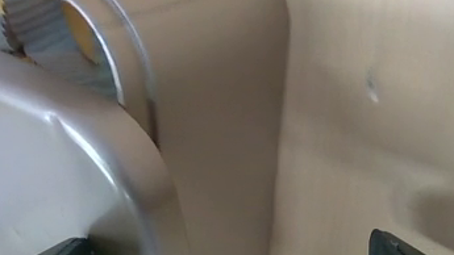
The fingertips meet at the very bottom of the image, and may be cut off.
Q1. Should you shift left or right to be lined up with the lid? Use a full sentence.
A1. In the photo, the lid is found to the left of the gripper.

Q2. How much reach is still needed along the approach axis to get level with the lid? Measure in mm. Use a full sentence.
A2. Along where the gripper points, the separation between its tips and the lid is 15 millimeters.

